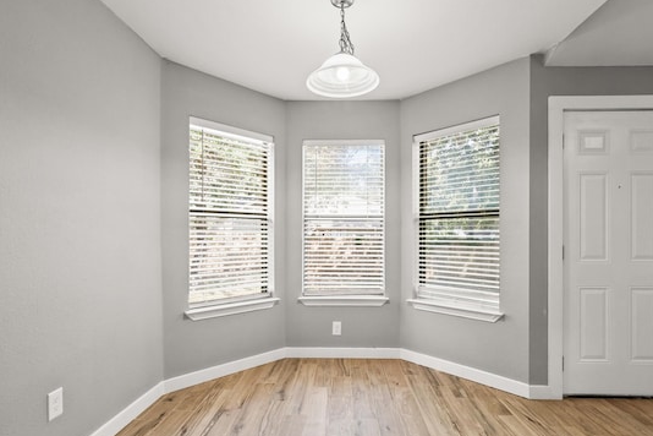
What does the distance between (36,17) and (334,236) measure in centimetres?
263

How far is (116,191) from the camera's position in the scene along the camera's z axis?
2423 millimetres

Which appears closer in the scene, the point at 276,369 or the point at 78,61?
the point at 78,61

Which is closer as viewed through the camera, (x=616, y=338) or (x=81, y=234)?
(x=81, y=234)

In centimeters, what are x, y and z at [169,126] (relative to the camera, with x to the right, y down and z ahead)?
(-123, -71, 299)

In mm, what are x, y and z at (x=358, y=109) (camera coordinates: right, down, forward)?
(328, -1073, 3742)

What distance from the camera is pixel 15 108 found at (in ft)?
5.70

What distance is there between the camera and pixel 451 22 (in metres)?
2.39

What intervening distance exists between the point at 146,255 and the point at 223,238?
0.71m

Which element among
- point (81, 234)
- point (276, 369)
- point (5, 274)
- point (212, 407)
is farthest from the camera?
point (276, 369)

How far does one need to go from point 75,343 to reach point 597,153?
12.0ft

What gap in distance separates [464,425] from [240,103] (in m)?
3.11

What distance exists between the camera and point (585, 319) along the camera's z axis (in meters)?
2.71

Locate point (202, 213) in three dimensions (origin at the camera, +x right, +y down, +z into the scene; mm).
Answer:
(-1038, -31, 3165)

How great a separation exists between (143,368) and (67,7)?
2242 millimetres

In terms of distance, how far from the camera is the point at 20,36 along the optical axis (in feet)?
5.84

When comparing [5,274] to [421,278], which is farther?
[421,278]

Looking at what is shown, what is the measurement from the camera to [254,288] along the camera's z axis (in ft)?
11.6

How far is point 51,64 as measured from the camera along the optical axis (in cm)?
195

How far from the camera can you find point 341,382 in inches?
118

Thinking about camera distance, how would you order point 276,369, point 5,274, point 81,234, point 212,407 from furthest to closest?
point 276,369, point 212,407, point 81,234, point 5,274

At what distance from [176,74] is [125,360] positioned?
2.16m

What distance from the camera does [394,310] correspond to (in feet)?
12.0
